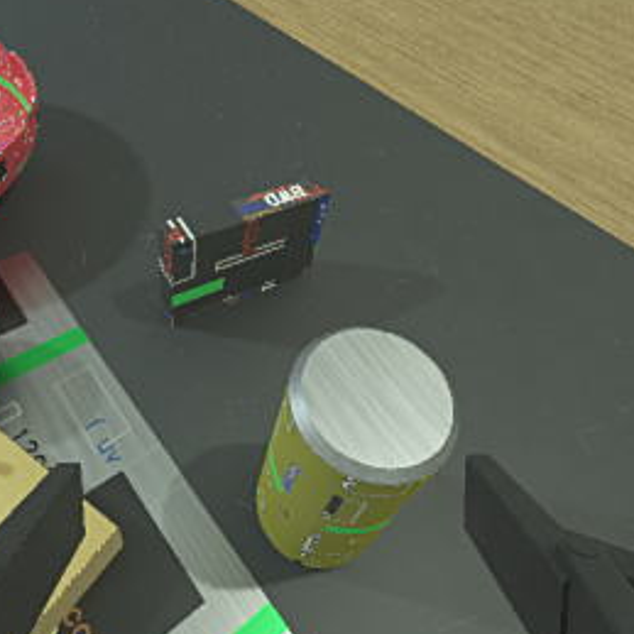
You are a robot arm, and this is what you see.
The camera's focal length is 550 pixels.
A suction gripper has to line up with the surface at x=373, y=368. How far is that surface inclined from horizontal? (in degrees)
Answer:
0
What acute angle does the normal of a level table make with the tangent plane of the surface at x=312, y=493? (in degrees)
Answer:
0
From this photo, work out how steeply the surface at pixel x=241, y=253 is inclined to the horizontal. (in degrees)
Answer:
90
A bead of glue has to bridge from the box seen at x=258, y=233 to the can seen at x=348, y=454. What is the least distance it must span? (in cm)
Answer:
10.7
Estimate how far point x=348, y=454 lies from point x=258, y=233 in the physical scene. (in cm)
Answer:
17.6
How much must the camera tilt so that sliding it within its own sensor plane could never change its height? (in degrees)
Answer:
39
